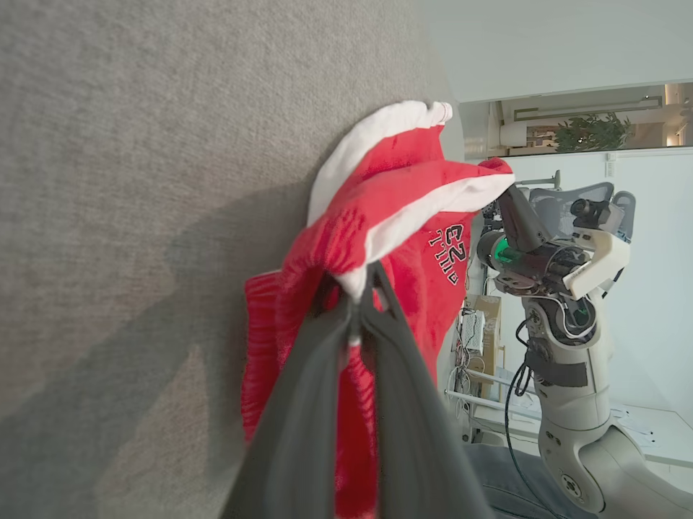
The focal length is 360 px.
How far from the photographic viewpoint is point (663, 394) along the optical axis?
116.59 inches

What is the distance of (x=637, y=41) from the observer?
0.756m

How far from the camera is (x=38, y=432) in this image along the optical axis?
7.0cm

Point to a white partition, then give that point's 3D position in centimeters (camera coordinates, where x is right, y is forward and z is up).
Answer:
(690, 238), at (288.0, 284.2, 17.6)

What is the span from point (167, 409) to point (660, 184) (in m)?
4.009

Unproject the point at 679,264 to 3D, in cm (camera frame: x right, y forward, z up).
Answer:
(281.0, 288.1, -4.8)

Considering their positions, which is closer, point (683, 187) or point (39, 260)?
point (39, 260)

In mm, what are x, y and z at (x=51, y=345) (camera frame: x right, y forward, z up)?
(-61, 71, -18)

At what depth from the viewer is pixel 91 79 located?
0.070 meters

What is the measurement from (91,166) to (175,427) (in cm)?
7.5

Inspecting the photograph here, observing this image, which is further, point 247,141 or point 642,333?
point 642,333

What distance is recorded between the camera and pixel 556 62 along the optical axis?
2.841 ft

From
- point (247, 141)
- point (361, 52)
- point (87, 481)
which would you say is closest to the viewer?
point (87, 481)

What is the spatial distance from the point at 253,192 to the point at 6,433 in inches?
3.32

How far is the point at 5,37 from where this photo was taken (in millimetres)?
56

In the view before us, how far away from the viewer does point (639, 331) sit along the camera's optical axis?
3.030 m

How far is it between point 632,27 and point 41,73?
1044 millimetres

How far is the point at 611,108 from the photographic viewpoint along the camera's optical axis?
3663 millimetres

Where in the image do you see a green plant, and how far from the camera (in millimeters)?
(593, 132), 3787 millimeters
